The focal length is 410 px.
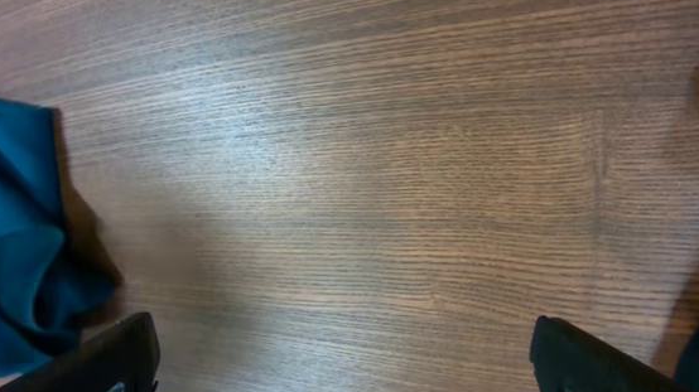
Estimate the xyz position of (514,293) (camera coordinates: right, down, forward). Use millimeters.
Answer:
(81, 48, 202)

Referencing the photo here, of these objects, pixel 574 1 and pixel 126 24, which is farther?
pixel 126 24

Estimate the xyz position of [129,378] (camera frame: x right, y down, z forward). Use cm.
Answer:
(-4.4, 3.7, 8.3)

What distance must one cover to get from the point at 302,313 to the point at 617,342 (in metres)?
0.17

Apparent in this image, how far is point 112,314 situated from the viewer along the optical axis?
0.31 m

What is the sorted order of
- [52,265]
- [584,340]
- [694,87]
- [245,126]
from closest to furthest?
[584,340], [694,87], [245,126], [52,265]

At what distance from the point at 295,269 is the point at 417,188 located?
9.0 centimetres

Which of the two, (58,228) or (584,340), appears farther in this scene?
(58,228)

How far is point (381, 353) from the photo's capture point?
0.24m

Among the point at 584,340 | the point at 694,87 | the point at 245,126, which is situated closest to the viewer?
the point at 584,340

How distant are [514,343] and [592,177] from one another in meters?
0.09

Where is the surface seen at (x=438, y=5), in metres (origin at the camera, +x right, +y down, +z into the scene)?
(0.042, -0.090, 0.190)

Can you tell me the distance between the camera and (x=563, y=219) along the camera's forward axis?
0.617ft

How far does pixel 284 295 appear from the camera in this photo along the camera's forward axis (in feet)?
0.83

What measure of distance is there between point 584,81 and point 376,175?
0.10 metres

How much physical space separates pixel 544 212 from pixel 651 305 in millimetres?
61

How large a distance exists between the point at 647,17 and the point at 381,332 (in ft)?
0.64

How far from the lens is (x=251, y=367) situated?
0.894 ft

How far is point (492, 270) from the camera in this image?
0.670 feet

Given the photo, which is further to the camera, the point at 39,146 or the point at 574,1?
the point at 39,146

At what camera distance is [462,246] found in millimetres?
207

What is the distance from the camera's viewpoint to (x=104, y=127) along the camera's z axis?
0.925ft

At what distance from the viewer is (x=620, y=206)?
179 millimetres
